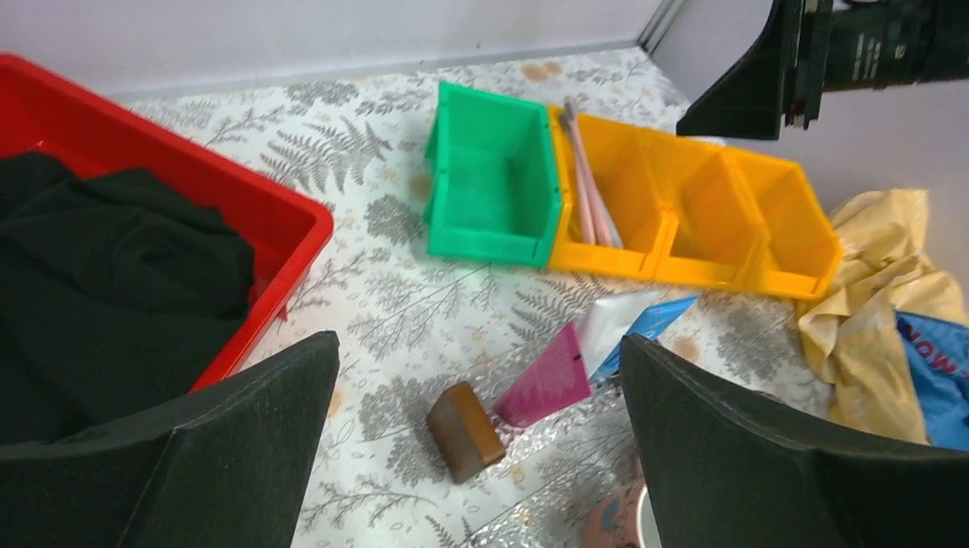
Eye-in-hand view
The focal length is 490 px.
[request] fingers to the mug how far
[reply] Around 23.4 cm, I'd say.
